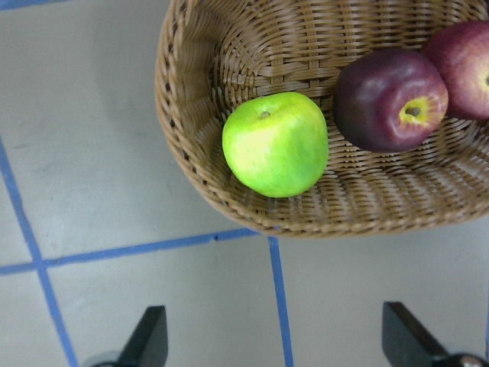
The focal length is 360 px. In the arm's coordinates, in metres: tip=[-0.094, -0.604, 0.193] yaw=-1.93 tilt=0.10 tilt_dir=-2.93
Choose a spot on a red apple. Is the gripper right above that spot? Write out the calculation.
Red apple: at (391, 95)
Going straight down, the gripper lands at: (252, 224)
Error right in the picture ~ 0.096 m
Error up in the picture ~ 0.098 m
Picture right, in the arm's axes = (cos(yaw), sin(yaw)) = (cos(-1.93), sin(-1.93)) = (-0.352, -0.936)
Picture up, in the arm's axes = (-sin(yaw), cos(yaw)) = (0.936, -0.352)
Move = error right * picture right + error up * picture up = 0.096 * (-0.352, -0.936) + 0.098 * (0.936, -0.352) = (0.058, -0.124) m
New position = tip + move = (-0.094, -0.604) + (0.058, -0.124) = (-0.036, -0.728) m
Distance to move = sqrt(0.058**2 + (-0.124)**2) = 0.137 m
Lined up (within 0.02 m)? 0.137 >= 0.02, so no
